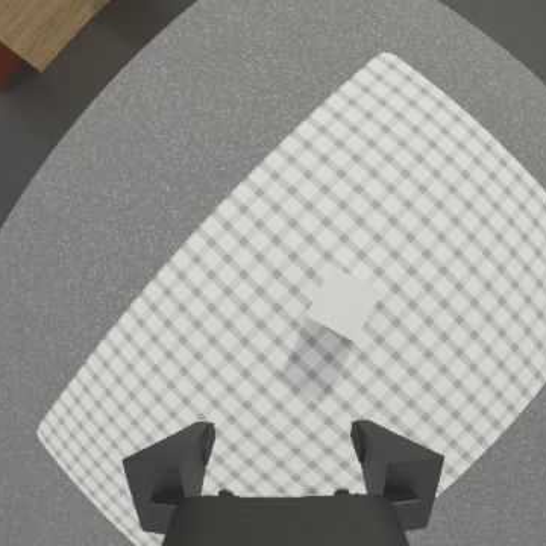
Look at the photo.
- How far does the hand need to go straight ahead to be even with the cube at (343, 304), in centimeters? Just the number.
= 2.2
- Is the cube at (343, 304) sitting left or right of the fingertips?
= right
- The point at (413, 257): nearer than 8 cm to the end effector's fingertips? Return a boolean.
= false
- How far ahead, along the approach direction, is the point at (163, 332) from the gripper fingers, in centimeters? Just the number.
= 5.7
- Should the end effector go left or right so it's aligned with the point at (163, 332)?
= left
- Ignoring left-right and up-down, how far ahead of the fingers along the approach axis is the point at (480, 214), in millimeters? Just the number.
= 46
